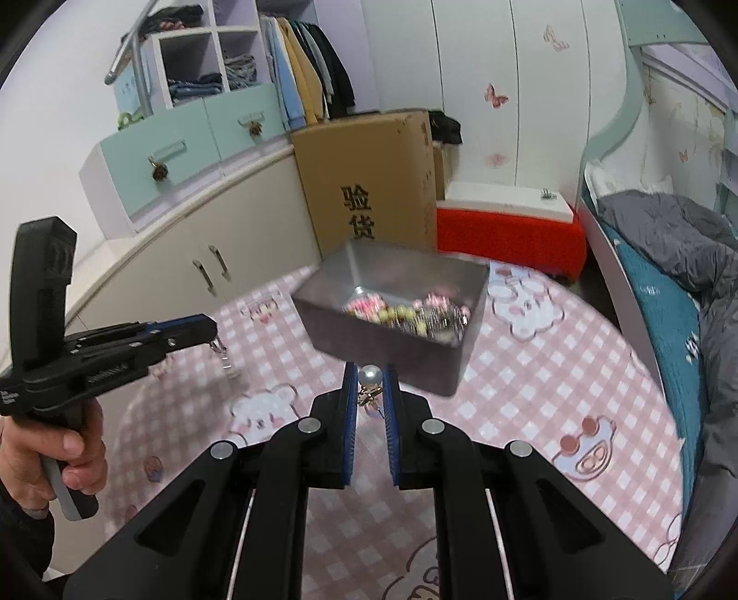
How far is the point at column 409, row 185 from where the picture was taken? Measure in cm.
around 87.0 cm

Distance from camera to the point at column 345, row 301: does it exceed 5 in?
yes

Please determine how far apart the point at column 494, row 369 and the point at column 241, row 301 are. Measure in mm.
around 308 mm

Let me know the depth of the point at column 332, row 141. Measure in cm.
around 83.6 cm

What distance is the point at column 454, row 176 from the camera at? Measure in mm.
around 1433 mm

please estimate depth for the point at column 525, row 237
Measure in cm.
around 115.4 cm

